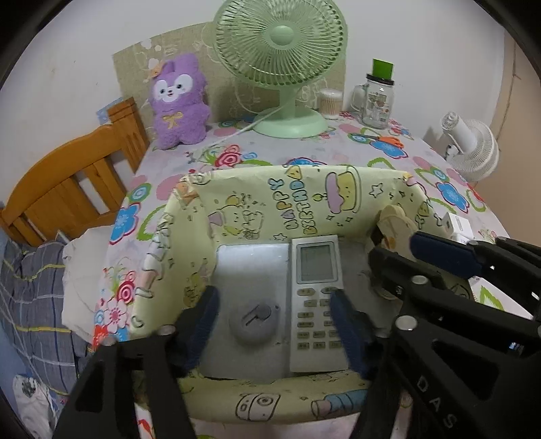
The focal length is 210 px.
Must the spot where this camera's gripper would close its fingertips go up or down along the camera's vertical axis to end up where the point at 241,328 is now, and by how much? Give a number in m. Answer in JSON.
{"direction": "down", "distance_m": 0.040}

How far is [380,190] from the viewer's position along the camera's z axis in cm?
15.8

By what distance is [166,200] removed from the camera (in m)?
0.28

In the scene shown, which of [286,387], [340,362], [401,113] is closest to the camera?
[286,387]

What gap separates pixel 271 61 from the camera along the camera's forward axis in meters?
0.24

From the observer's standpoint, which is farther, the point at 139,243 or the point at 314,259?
the point at 139,243

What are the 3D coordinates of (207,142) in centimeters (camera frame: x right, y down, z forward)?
(-14.0, -20.1, 39.9)

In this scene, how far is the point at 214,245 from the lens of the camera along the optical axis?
0.20 metres

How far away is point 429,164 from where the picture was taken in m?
0.34

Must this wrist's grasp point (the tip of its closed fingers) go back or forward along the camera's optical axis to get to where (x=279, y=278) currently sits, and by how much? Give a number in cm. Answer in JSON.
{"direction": "forward", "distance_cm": 6.3}

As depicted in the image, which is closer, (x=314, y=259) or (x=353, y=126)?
(x=314, y=259)

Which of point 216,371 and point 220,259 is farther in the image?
point 220,259

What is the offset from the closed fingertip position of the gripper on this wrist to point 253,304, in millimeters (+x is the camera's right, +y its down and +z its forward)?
(-16, 23, 37)

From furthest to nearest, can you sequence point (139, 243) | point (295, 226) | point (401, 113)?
point (401, 113) > point (139, 243) > point (295, 226)

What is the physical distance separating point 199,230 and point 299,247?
0.09m

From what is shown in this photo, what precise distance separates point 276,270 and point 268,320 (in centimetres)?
5.4

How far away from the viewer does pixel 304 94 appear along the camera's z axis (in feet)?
1.54

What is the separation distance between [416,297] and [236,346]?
14.4 cm

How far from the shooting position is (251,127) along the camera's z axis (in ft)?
1.41

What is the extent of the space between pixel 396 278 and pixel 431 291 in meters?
0.03

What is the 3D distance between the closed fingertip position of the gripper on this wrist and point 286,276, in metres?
0.07

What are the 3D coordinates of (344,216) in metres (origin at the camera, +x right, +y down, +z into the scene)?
(0.065, -0.017, 0.180)

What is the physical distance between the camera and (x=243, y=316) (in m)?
0.16

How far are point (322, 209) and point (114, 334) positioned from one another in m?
0.25

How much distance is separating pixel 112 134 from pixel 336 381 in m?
0.61

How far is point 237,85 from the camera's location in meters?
0.41

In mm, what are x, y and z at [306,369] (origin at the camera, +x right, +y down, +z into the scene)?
(24, 97, 127)
